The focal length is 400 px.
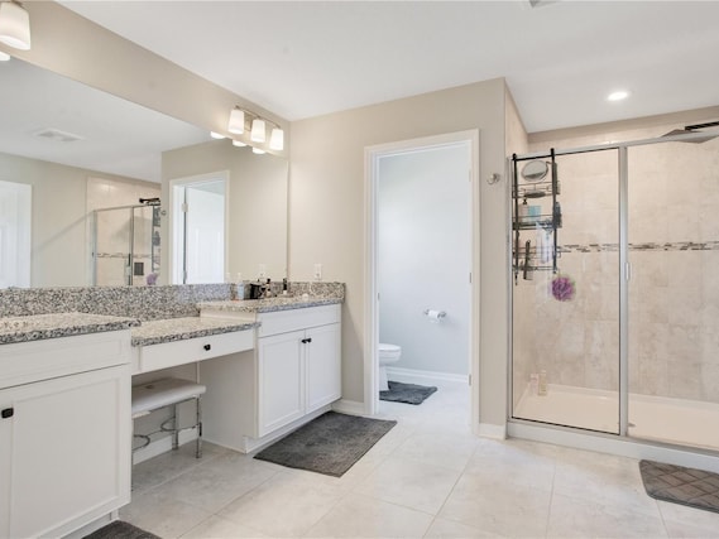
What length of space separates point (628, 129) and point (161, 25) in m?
3.65

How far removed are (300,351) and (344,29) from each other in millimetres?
2028

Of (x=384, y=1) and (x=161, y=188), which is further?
(x=161, y=188)

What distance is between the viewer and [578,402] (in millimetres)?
3209

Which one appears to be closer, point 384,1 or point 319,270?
point 384,1

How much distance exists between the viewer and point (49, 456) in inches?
61.2

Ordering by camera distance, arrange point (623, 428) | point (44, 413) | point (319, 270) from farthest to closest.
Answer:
point (319, 270)
point (623, 428)
point (44, 413)

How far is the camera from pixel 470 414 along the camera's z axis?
9.31 feet

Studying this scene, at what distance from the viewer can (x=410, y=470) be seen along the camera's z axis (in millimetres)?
2295

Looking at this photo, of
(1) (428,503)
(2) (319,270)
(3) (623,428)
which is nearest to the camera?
(1) (428,503)

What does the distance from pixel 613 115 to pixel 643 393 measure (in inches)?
91.4

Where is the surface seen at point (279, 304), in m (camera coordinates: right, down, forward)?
(-0.53, 0.24, 2.70)

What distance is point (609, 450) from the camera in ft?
8.13

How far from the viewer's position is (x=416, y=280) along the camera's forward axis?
433 centimetres

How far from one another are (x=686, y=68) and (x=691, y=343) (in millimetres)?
2055

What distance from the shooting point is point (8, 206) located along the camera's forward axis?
6.31 ft

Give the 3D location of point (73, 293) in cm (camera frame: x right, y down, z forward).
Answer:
(-148, 12, 213)

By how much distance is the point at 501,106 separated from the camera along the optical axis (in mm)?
2698

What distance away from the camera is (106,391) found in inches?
68.3

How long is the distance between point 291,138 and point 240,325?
6.15 ft

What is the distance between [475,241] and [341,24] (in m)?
1.57

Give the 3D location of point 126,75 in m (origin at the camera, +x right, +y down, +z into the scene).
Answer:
(-1.31, -1.10, 2.31)

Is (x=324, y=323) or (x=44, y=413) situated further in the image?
(x=324, y=323)
